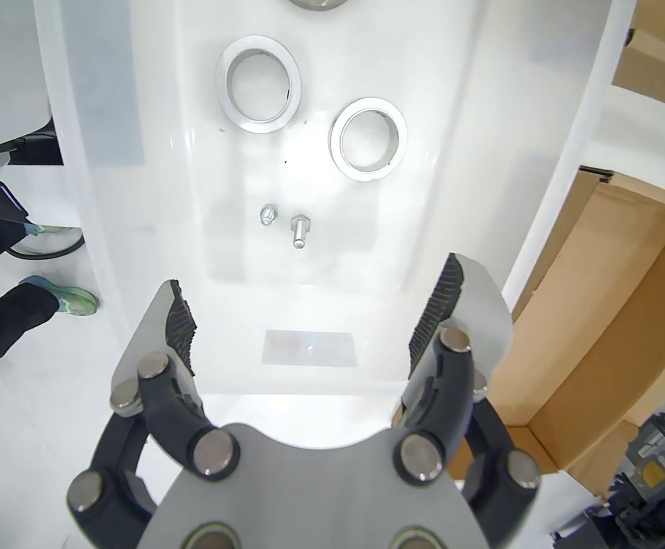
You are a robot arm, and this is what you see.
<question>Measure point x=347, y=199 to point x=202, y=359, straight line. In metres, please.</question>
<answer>Roughly 0.207 m.</answer>
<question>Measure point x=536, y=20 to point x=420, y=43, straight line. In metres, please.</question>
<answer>Roughly 0.077 m.</answer>
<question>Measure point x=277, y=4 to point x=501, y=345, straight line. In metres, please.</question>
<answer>Roughly 0.197 m.</answer>
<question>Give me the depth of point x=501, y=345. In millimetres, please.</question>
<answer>Roughly 86 mm.</answer>
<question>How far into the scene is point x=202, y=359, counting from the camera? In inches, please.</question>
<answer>Roughly 10.5 in.</answer>
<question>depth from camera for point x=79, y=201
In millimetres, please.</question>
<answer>Roughly 96 mm.</answer>
